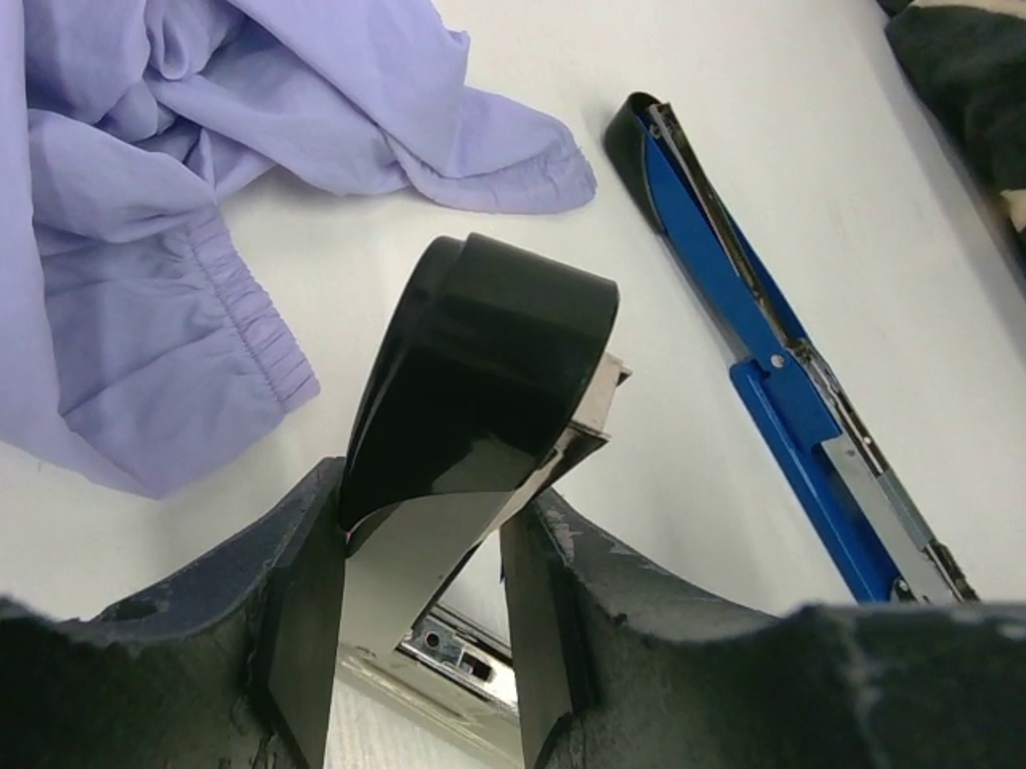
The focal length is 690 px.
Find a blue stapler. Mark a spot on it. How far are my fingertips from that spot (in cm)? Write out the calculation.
Where the fingertips would meet: at (425, 473), depth ≈ 14.9 cm
Blue stapler: at (896, 567), depth ≈ 30.1 cm
Ahead = object depth − fingertip depth = 30.1 − 14.9 = 15.2 cm
Right of the fingertips ≈ 20.5 cm
Down from the fingertips ≈ 6.1 cm
Distance = √(ahead² + right² + down²) = √(15.2² + 20.5² + 6.1²) = 26.2 cm
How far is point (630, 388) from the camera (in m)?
0.30
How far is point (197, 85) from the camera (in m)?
0.22
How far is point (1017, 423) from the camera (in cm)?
40.9
